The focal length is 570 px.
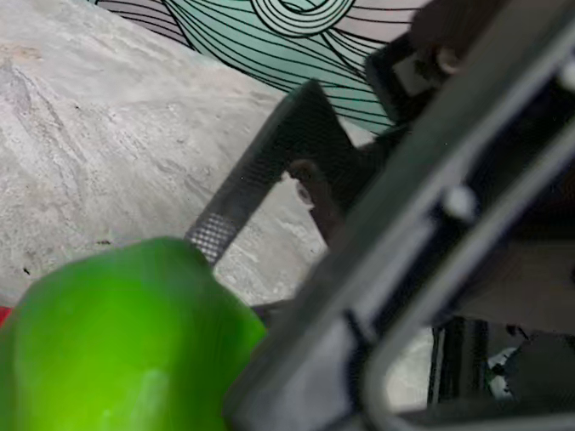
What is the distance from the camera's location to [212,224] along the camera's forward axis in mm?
154

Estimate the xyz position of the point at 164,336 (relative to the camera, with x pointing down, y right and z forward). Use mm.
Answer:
(15, -16, 75)

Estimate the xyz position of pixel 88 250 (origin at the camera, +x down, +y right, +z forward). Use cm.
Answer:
(2.4, -13.3, 37.2)

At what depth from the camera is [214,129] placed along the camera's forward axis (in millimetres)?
525

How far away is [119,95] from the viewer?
19.96 inches

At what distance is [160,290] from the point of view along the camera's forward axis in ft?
0.26

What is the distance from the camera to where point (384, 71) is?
0.552 ft

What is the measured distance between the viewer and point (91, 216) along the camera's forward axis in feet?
1.29

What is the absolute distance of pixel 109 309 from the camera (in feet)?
0.24

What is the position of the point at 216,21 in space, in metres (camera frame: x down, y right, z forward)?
(-0.215, -0.084, 0.673)

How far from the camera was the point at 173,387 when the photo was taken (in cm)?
7.3

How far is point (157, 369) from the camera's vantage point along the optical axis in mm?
72
